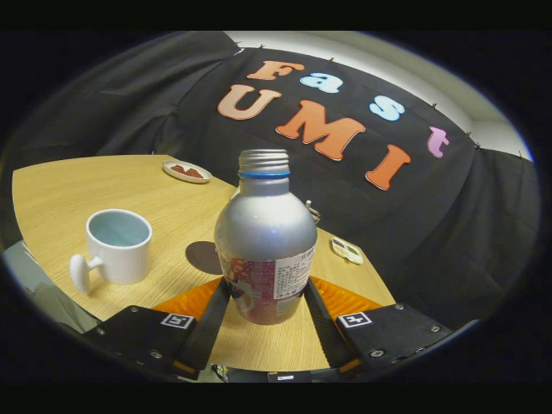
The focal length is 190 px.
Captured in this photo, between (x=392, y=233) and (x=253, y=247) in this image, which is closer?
(x=253, y=247)

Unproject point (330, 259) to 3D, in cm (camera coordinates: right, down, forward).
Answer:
(18.8, 20.4, 59.1)

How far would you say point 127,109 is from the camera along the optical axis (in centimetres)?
59.4

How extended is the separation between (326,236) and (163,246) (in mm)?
679

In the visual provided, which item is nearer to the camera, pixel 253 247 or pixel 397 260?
pixel 253 247

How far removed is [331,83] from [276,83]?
0.936 ft

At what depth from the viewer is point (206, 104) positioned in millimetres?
831

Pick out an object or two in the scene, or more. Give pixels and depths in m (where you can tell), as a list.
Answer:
- uncapped bottle (265,241): 0.097 m
- cup (118,246)

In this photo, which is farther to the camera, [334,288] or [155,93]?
[155,93]

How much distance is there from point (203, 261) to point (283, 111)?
821 mm

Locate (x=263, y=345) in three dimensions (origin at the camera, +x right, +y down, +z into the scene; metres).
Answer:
(-0.012, 0.214, 0.178)

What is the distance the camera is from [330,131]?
76.9cm

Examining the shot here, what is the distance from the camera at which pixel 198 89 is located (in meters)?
0.797

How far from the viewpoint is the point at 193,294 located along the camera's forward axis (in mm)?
108

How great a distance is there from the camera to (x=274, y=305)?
121 millimetres

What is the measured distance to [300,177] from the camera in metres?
0.835

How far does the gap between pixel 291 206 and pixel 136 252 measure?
15.7 centimetres

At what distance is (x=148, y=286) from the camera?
0.577ft
